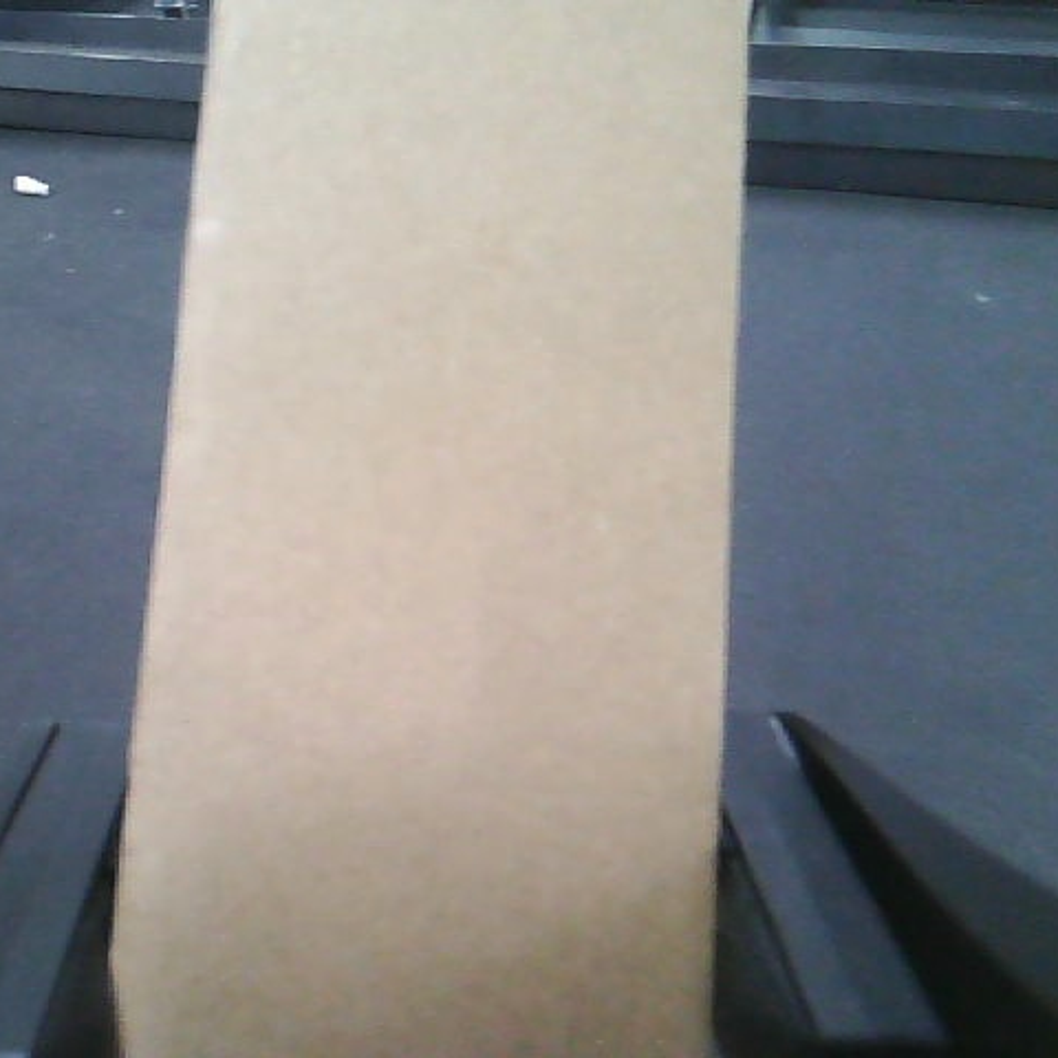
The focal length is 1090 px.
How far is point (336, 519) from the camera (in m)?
0.090
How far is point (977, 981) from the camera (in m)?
0.069
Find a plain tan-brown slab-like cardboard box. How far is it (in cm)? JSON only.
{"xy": [444, 552], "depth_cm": 8.9}
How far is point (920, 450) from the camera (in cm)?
65.0
